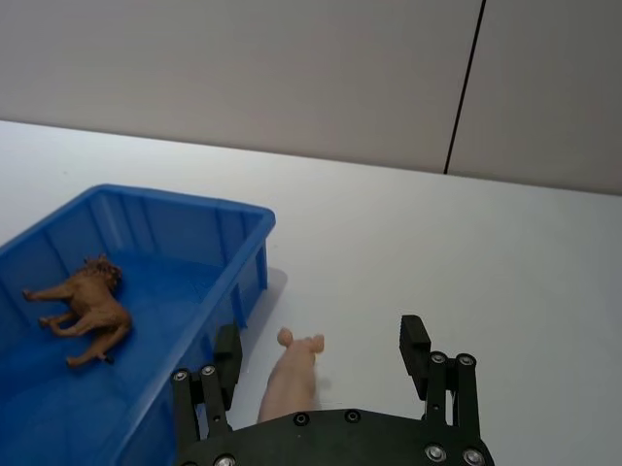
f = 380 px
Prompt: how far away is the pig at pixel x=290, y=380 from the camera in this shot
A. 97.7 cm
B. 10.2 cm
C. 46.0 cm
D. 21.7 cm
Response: D.

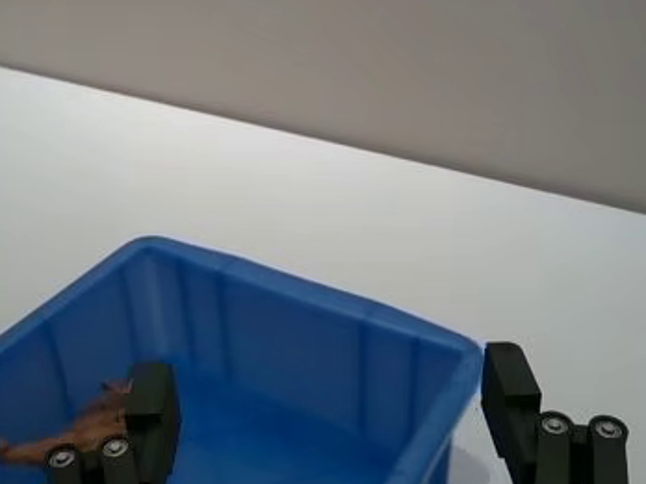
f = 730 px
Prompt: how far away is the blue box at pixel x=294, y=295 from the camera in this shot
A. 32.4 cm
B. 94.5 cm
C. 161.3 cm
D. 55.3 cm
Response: A.

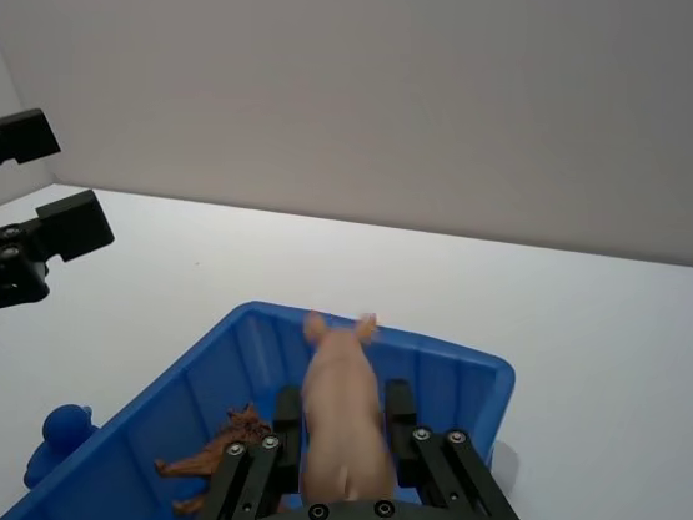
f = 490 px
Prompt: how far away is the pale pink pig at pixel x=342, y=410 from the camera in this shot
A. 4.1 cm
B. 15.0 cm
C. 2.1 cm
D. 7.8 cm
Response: B.

